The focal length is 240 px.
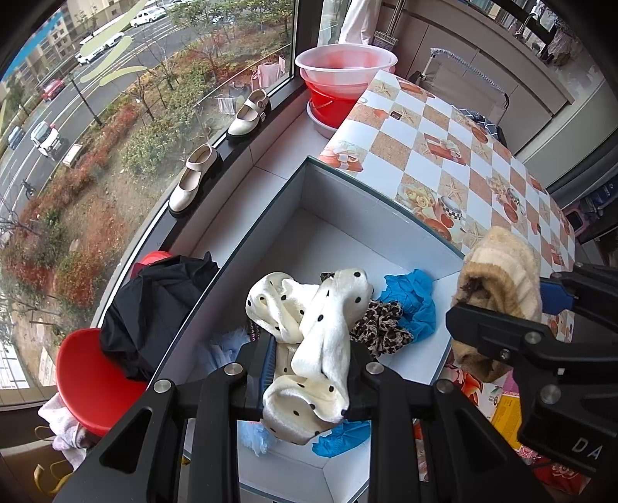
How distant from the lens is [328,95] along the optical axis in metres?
0.73

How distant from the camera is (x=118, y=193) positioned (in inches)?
36.09

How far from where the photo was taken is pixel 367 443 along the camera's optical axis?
183mm

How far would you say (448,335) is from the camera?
0.18 meters

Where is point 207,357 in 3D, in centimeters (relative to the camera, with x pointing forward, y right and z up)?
(20.5, -9.3, -9.1)

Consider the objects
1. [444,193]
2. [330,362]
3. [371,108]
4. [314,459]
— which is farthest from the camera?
[371,108]

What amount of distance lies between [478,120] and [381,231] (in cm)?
87.6

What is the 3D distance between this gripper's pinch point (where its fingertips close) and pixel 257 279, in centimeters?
15.1

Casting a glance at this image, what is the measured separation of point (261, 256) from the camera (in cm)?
26.8

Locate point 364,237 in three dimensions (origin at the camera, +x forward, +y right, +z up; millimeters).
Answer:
(279, 75, 32)

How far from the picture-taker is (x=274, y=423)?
6.4cm

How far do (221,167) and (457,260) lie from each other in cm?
75.3

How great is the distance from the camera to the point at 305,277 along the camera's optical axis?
0.28 meters

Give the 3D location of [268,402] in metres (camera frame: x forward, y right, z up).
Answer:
(0.066, -0.011, -0.044)

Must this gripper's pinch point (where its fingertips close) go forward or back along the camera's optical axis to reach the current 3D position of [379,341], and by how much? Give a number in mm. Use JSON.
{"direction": "forward", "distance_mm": 70}

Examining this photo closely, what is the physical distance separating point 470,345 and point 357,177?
290 mm

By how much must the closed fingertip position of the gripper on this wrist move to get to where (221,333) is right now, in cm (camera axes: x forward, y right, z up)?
(8.7, -8.0, -3.4)

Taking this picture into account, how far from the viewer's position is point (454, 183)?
1.134ft

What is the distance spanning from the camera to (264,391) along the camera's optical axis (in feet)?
0.23

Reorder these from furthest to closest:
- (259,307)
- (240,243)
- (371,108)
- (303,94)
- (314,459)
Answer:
1. (303,94)
2. (371,108)
3. (314,459)
4. (240,243)
5. (259,307)

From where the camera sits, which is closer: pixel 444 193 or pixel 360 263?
pixel 360 263

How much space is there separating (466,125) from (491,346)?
22.77 inches

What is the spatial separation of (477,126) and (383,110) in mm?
280

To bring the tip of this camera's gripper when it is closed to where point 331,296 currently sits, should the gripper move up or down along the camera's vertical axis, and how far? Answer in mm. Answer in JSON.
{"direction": "up", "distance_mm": 24}

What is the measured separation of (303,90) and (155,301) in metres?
1.09

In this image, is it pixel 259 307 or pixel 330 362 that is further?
pixel 259 307

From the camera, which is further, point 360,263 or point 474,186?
point 474,186
